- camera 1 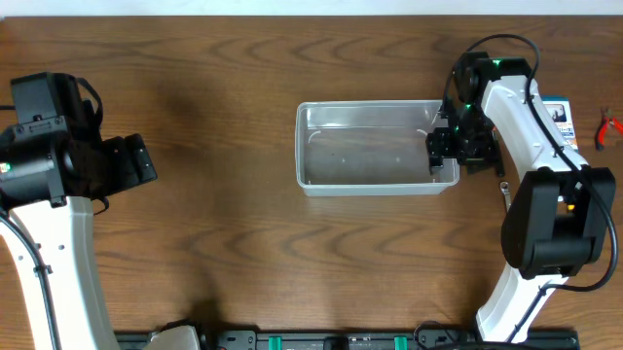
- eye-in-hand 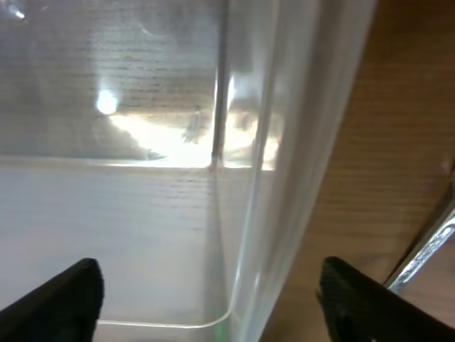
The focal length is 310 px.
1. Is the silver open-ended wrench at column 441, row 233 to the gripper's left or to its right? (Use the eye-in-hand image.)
Right
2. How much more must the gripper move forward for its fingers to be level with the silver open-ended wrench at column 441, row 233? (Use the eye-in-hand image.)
0.077 m
